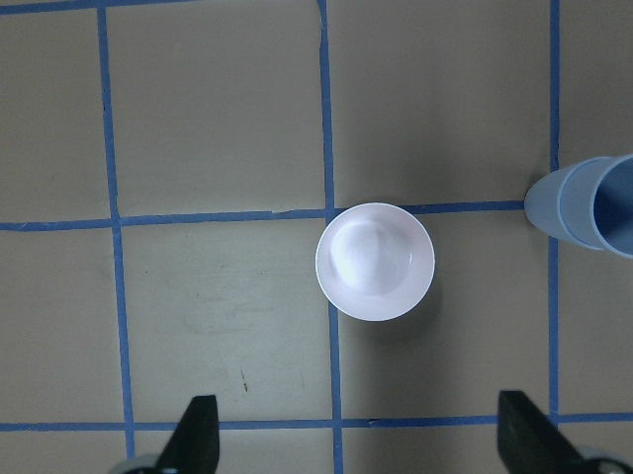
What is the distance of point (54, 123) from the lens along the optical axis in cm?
50.6

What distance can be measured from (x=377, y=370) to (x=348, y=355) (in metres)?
0.04

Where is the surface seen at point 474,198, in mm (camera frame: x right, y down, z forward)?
(167, -43, 493)

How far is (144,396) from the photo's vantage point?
1.723 ft

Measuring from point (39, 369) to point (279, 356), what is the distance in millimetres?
280

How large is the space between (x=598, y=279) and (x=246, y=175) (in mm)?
397

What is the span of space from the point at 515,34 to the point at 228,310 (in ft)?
1.40

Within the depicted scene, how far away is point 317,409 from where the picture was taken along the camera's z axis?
0.52m

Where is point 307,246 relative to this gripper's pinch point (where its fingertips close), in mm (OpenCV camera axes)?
(-26, -49, 344)

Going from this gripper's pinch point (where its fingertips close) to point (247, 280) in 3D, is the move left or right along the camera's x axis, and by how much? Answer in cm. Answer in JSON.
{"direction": "left", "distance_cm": 9.2}

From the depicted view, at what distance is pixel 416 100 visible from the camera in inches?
19.20

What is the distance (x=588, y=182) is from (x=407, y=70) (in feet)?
0.71

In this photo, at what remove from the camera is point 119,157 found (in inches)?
19.92

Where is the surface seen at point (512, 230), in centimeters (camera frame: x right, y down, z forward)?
(20.8, -0.9, 49.4)

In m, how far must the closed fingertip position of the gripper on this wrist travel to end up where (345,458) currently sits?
0.41

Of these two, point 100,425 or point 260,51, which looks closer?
point 260,51

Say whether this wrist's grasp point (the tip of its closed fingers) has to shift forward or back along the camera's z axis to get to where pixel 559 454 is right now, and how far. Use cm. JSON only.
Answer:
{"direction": "back", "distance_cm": 5.0}

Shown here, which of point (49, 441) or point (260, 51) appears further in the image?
point (49, 441)

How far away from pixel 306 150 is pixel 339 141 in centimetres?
3.8

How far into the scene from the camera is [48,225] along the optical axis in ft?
1.69

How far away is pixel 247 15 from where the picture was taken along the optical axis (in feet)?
1.60

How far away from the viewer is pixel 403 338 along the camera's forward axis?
0.51 meters

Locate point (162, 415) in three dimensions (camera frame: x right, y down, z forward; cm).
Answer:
(-17.9, 20.3, 52.6)

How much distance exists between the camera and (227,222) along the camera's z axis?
50.6 cm
